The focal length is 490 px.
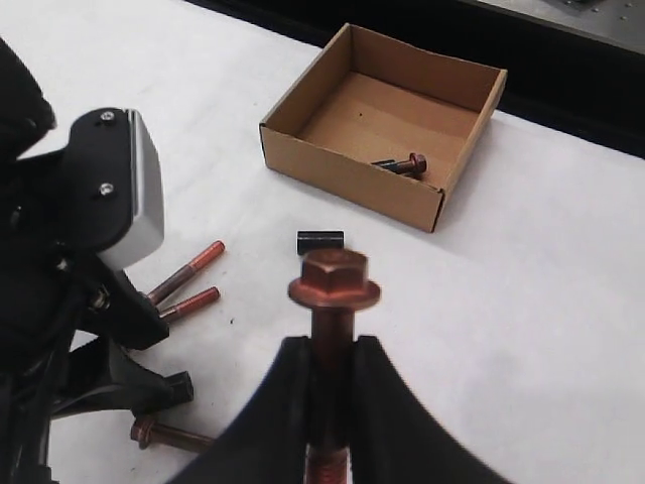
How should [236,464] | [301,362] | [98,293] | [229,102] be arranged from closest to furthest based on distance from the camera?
[236,464] → [301,362] → [98,293] → [229,102]

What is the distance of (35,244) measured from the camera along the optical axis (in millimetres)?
171

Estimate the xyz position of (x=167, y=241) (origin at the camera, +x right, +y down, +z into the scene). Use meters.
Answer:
(-0.115, 0.016, 0.357)

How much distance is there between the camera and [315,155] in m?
0.357

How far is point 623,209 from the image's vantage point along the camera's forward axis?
0.382 metres

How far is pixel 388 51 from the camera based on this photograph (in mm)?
431

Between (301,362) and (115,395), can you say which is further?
(115,395)

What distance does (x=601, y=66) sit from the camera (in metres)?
0.431

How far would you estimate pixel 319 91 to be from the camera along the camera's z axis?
0.420m

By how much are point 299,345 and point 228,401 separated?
217 millimetres

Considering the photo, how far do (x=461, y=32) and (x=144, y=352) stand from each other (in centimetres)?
39.0

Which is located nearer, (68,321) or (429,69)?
(68,321)

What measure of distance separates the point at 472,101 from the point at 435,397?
10.02 inches

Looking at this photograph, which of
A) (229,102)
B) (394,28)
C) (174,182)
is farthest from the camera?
(394,28)

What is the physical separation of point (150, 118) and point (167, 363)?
22.1 cm

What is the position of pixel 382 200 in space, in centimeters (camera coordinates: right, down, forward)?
(4.0, -1.4, 36.1)

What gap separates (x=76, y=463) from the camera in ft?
0.902

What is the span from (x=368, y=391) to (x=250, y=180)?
0.320 metres

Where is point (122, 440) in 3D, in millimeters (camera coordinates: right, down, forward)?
(-116, 125, 282)

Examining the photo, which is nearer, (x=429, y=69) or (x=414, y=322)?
(x=414, y=322)

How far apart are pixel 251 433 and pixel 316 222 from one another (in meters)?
0.300

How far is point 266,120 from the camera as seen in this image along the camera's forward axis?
14.17 inches

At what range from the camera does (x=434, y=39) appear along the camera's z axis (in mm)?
492
